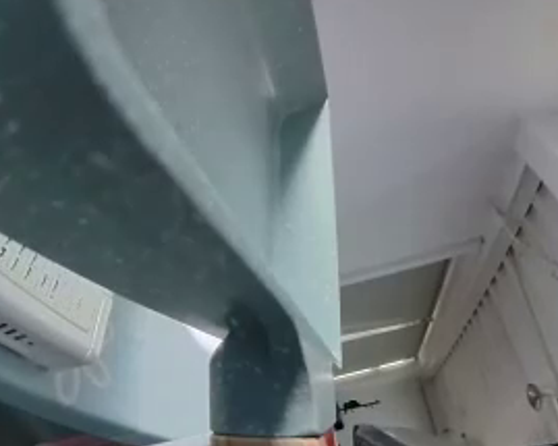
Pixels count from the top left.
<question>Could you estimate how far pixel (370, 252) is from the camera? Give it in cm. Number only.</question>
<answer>230.2</answer>
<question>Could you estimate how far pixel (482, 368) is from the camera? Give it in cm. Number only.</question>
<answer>303.3</answer>
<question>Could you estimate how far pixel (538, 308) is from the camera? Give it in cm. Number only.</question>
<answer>195.0</answer>
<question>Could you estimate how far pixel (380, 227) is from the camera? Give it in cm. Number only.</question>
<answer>210.8</answer>
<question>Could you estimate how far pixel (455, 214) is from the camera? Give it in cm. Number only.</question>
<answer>210.5</answer>
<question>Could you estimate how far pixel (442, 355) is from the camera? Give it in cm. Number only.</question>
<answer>402.0</answer>
